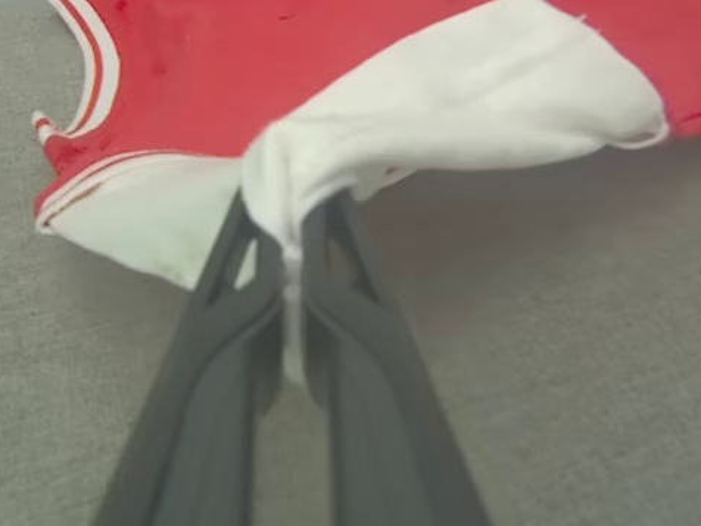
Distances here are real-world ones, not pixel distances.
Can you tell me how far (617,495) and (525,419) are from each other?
3.0 cm

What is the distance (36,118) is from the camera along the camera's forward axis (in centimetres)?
28.3

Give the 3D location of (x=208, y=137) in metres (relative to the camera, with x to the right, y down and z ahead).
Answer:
(-0.052, -0.047, 0.264)

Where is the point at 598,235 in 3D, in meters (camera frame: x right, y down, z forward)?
(0.088, -0.011, 0.260)

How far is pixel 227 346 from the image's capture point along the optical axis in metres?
0.076

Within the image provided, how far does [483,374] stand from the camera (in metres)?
0.224

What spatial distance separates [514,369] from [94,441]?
121 millimetres

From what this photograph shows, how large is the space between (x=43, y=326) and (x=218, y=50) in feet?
0.457

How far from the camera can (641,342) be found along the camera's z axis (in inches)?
9.25

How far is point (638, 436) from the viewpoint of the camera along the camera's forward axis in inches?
8.53

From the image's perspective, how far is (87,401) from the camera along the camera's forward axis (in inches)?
8.20

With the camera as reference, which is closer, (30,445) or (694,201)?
(30,445)

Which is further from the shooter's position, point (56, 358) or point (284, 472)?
point (56, 358)

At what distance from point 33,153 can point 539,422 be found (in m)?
0.202

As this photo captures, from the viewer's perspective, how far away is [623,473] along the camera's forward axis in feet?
0.691

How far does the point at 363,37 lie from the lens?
313 mm

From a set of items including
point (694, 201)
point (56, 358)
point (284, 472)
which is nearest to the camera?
point (284, 472)

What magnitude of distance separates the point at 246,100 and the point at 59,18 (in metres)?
0.138

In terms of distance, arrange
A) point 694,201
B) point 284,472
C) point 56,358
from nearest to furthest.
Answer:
point 284,472 → point 56,358 → point 694,201

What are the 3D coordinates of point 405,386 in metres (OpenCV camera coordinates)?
(0.005, 0.012, 0.074)

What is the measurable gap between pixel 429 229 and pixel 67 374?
0.411ft

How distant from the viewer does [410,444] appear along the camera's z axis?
0.069 meters

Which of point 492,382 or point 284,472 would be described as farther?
point 492,382
